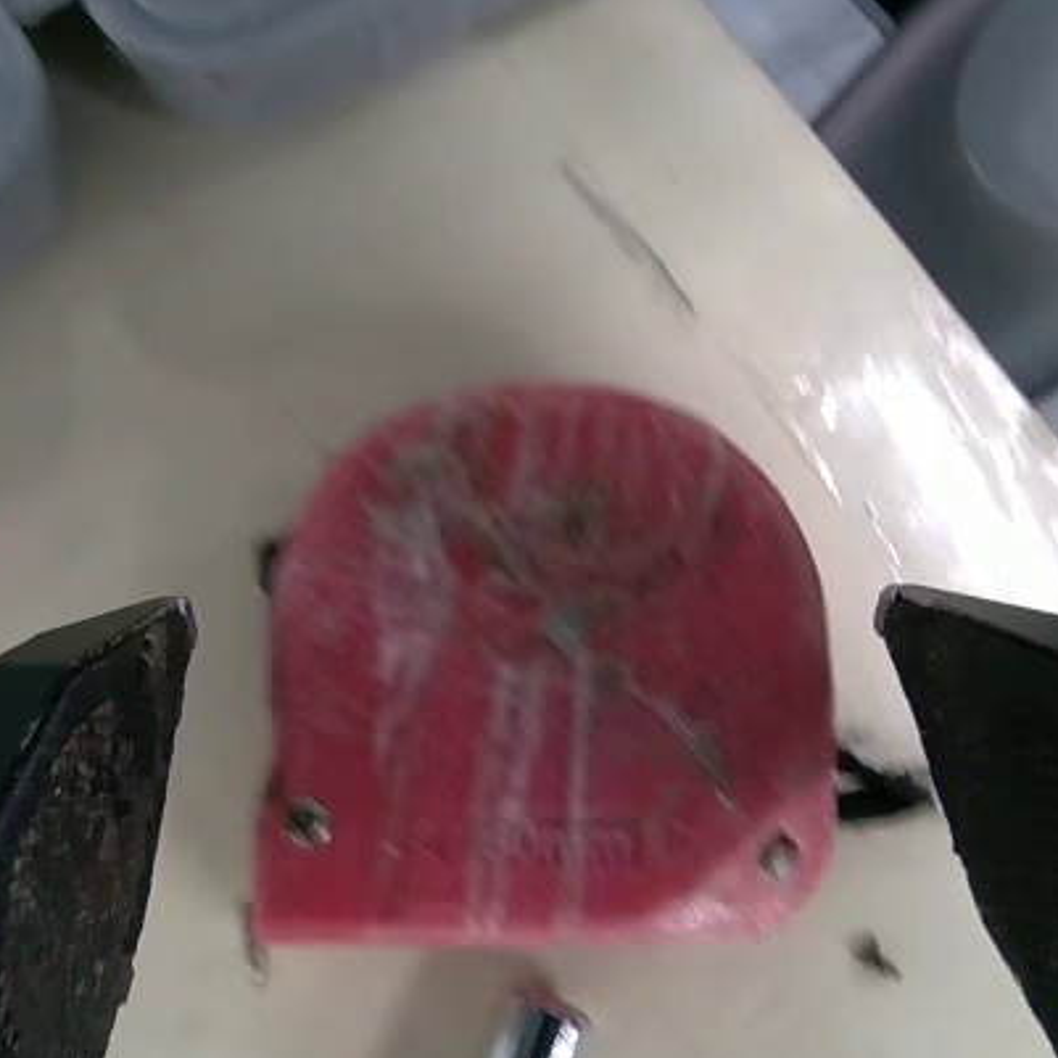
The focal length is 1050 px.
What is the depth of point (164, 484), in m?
0.116
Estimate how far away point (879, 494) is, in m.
0.122
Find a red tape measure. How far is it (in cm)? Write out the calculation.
Location: (534, 655)
Endpoints: (270, 666), (827, 666)
Size in pixels = 827 − 270 = 557 px
Physical size ≈ 5.1 cm
Depth = focal length × physical size ÷ size in pixels = 1050 × 5.1 ÷ 557 = 9.6 cm
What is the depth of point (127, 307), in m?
0.119
